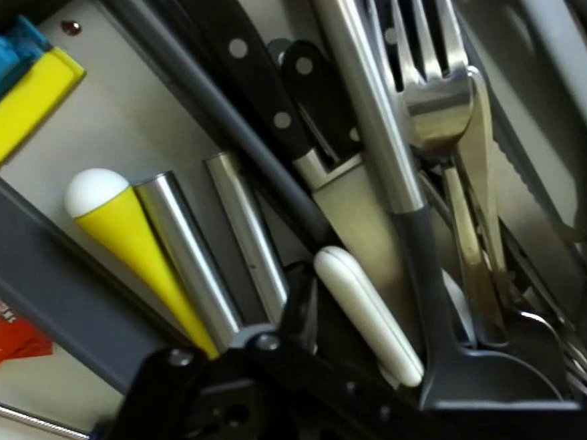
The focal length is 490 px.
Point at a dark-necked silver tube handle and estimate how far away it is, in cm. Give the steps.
Pixel: (158, 191)
Edges: (176, 269), (210, 253)
Size in the image = sqrt((210 - 176)^2 + (269 - 253)^2) = 38 px
True size ≈ 1.7 cm
Distance = focal length * true size / size in the image = 490 * 1.7 / 38 = 21.9 cm
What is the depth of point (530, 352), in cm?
29.2
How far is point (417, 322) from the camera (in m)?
0.279
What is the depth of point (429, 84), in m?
0.218
